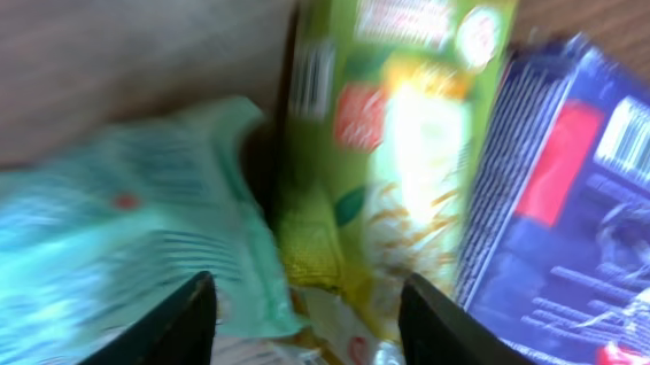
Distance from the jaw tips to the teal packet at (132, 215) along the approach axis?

2.4cm.

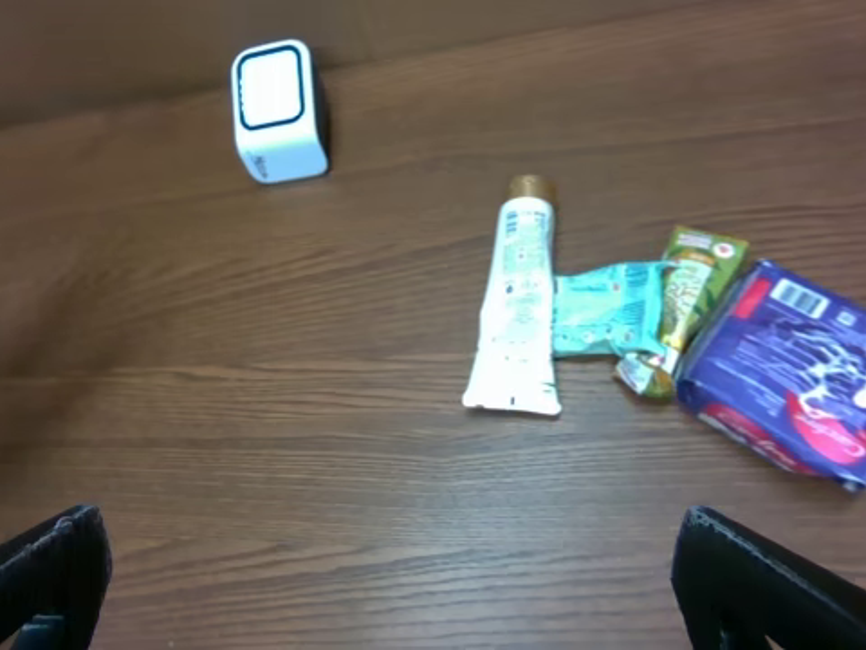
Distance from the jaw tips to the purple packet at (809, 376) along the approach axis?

26.7cm.

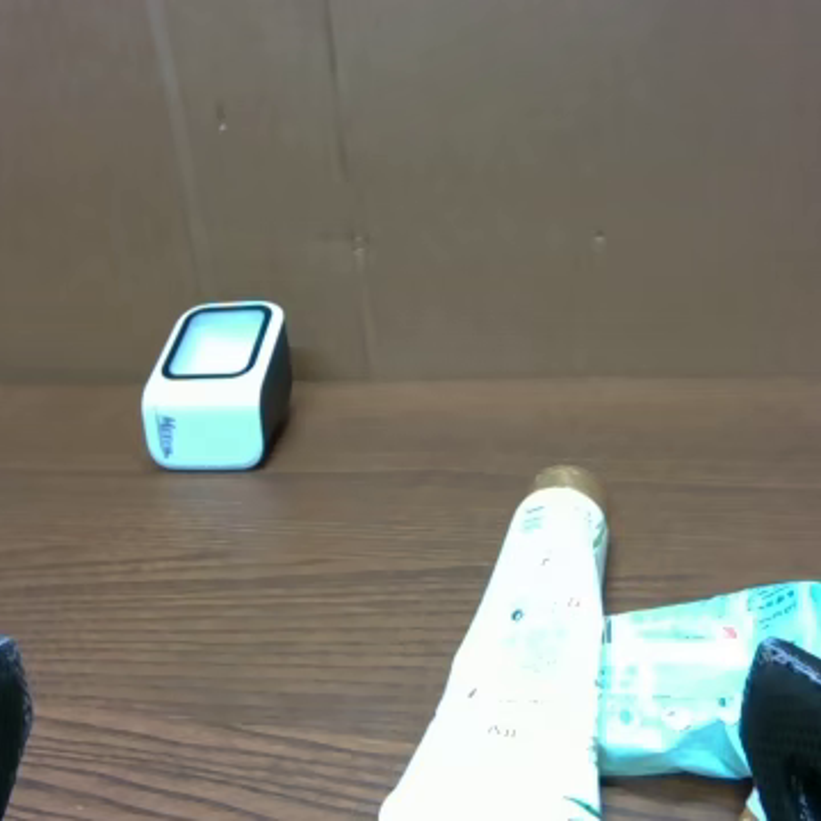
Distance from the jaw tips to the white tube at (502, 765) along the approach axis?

11.0cm.

